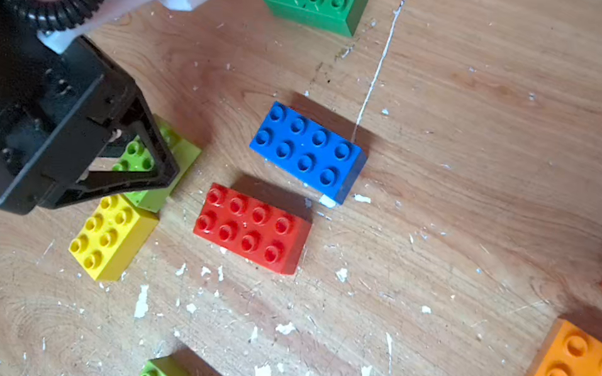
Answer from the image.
Tell me how far into the scene point (178, 146) sits, measured from the camera.
Estimated at 289 millimetres.
Could you estimate how far point (79, 232) is from the camera?
That's 323 millimetres.
How much distance separates the camera from point (488, 307)?
It's 214 millimetres away.
Determine whether point (307, 155) or point (500, 316) is closer to the camera.
Looks like point (500, 316).
Let me know whether point (601, 29) is farther from the camera than 400 millimetres. Return a boolean.
False
Guess how far point (423, 248) is from the lens.
Somewhere near 232 millimetres.
